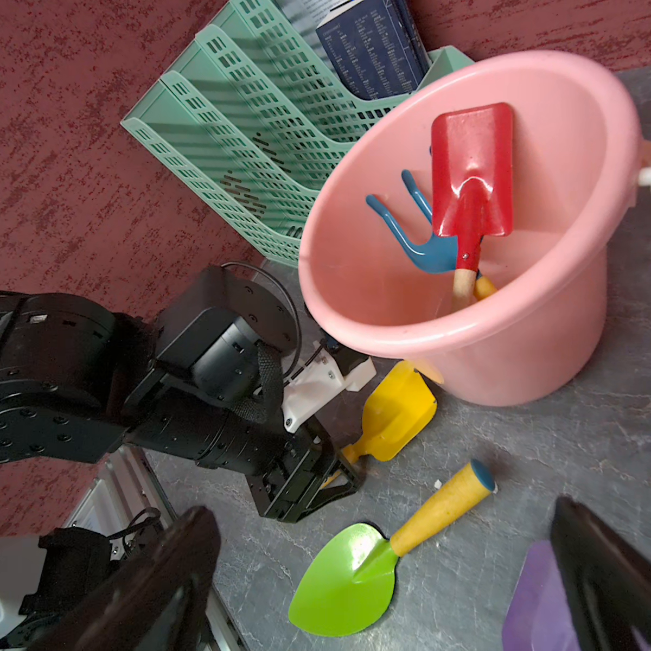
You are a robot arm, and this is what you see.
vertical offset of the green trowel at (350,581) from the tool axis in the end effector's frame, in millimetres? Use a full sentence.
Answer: The up/down offset of the green trowel at (350,581) from the tool axis, in the end effector's frame, is 251 millimetres down.
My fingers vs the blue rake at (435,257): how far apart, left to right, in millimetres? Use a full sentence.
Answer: The off-center distance of the blue rake at (435,257) from the gripper centerline is 46 millimetres right.
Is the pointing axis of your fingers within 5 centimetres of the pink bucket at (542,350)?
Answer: no
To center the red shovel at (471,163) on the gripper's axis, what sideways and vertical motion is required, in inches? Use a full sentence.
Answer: To line the gripper up with the red shovel at (471,163) in its own frame, it should move 2.7 inches right and 2.4 inches up.
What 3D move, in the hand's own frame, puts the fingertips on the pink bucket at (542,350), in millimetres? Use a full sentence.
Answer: In the end effector's own frame, reaching the pink bucket at (542,350) takes a move of 99 millimetres right, 30 millimetres down and 133 millimetres forward.
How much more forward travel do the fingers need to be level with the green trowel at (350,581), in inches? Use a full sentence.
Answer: Along where the gripper points, the separation between its tips and the green trowel at (350,581) is 5.1 inches.
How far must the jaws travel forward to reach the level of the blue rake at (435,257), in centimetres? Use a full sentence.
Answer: Along where the gripper points, the separation between its tips and the blue rake at (435,257) is 24.6 centimetres.
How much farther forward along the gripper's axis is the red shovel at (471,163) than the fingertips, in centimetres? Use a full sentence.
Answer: Projected onto the approach axis, the distance from the fingertips to the red shovel at (471,163) comes to 24.6 centimetres.
